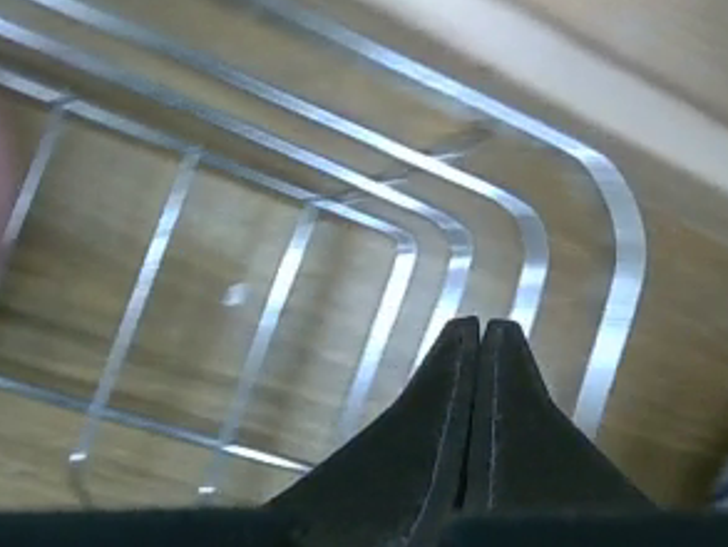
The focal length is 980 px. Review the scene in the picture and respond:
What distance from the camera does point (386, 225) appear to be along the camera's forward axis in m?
0.28

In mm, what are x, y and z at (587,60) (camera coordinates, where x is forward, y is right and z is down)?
(234, 55, -52)

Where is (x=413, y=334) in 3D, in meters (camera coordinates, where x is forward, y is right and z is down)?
(0.280, 0.015, 0.017)

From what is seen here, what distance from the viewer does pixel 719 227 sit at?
290 mm

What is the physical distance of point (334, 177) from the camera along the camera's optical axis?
270mm

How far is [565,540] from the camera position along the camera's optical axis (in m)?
0.03

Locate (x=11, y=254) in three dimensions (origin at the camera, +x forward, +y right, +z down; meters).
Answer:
(0.250, -0.083, -0.005)

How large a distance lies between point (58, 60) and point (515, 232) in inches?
5.13

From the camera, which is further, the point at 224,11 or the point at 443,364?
the point at 224,11

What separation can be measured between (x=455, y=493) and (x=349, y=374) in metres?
0.19

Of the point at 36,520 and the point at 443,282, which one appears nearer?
the point at 36,520

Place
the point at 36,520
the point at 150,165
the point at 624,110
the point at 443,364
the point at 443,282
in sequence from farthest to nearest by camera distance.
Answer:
the point at 443,282, the point at 150,165, the point at 624,110, the point at 443,364, the point at 36,520

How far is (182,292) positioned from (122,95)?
0.05 m

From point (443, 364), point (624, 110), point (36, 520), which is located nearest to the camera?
point (36, 520)

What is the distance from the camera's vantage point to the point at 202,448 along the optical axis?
26.6 cm

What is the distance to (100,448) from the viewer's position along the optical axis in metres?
0.26

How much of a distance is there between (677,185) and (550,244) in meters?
0.04

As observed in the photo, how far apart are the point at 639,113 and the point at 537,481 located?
173 mm

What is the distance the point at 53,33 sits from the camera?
249 mm

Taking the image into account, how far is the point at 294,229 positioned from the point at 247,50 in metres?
0.05

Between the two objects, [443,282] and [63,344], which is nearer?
[63,344]

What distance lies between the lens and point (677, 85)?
0.29 metres

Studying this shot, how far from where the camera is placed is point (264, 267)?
10.53 inches
